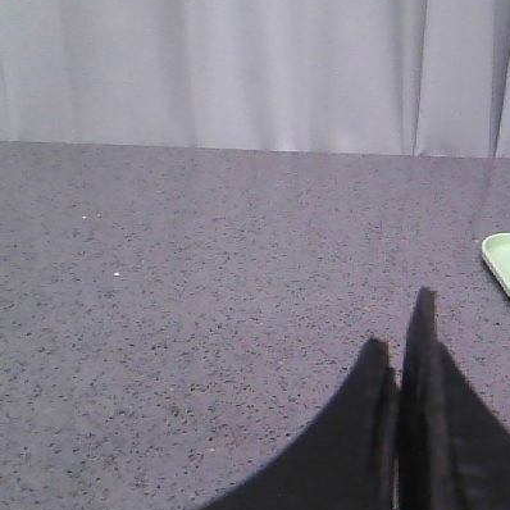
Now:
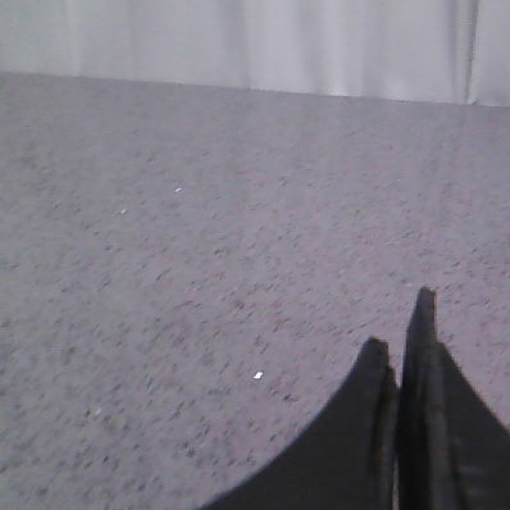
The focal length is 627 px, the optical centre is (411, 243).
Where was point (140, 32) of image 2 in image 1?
[81, 94]
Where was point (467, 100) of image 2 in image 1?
[414, 152]
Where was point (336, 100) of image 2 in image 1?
[283, 156]
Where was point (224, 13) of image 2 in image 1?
[168, 73]
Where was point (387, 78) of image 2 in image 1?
[335, 132]
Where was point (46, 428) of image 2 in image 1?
out of view
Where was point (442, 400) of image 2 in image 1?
on the gripper
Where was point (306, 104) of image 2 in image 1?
[253, 161]
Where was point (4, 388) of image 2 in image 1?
out of view
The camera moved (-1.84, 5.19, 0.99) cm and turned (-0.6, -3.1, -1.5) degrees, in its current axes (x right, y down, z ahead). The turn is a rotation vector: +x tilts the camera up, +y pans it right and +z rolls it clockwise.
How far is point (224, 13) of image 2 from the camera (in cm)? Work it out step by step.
Same point in image 1: (168, 73)
Lens distortion: small
With the camera's turn undone = (168, 73) rotated by (0.6, 3.1, 1.5) degrees = (210, 63)
Shift in y = 63 - 13 = 50 px
Pixels from centre = 63 - 243 = -180 px
Depth = (focal length * move down - pixels from centre * move ahead) / shift = (627 * 5.19 - (-180) * 0.99) / 50 = (3254.13 - (-178.2)) / 50 = 3432.33 / 50 = 68.6 cm
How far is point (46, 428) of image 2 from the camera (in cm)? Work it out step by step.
Same point in image 1: out of view, so can't triangulate
Depth ≈ 27.2 cm
